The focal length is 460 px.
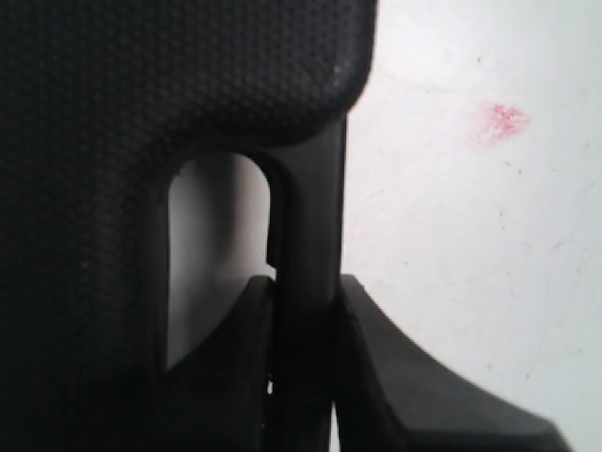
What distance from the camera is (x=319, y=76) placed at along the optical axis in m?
0.07

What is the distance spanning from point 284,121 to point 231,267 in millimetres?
71

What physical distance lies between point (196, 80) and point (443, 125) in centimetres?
9.9

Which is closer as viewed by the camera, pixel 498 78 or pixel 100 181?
pixel 100 181

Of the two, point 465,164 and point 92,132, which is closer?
point 92,132

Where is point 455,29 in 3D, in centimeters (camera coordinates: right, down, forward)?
(4.8, -5.4, 14.4)

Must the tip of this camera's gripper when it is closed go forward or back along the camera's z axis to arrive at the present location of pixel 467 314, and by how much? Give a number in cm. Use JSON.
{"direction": "forward", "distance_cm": 4.1}

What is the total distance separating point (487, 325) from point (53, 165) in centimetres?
14.7

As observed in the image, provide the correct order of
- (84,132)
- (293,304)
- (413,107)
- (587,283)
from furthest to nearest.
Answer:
(587,283) > (413,107) > (293,304) > (84,132)

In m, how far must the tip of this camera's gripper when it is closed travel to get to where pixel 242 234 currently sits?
0.03

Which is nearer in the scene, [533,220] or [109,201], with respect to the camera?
[109,201]

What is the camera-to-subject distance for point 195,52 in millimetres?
69

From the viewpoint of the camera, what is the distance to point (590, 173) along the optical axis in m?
0.17

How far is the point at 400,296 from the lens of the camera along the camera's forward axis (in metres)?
0.15

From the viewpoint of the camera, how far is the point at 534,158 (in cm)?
15.8

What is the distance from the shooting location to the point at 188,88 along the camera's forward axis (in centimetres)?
7.0

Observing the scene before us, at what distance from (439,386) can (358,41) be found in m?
0.05

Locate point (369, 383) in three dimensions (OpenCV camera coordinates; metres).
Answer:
(0.010, 0.027, 0.070)

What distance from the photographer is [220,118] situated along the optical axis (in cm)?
7.3

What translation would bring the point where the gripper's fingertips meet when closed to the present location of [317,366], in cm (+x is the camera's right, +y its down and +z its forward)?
(0.2, -0.2, -3.3)

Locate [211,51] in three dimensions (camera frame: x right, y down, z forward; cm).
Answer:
(-1.3, -2.3, 7.0)

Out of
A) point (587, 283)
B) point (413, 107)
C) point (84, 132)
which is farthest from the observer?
point (587, 283)

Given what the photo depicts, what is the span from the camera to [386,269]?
15.0 cm

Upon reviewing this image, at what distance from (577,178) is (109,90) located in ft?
0.52

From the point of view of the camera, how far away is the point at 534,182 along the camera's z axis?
6.29 inches

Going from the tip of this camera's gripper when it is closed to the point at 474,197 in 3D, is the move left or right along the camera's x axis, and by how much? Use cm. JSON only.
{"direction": "right", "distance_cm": 5.6}
